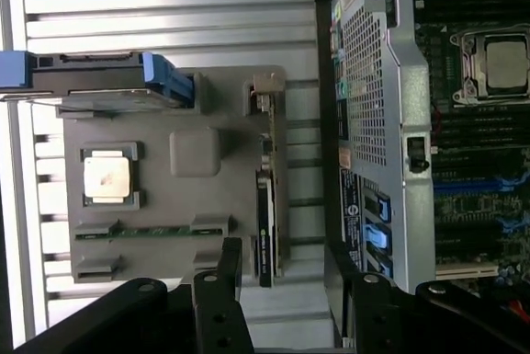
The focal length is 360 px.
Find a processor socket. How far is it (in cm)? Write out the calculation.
Position in the image: (504, 63)
Edges: (500, 28), (503, 103)
Size in the image = √((503 − 500)² + (103 − 28)²) = 75 px
True size ≈ 7.3 cm
Depth = focal length × true size ÷ size in the image = 360 × 7.3 ÷ 75 = 35.0 cm
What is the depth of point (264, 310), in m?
0.37
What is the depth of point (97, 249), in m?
0.35
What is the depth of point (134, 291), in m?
0.09
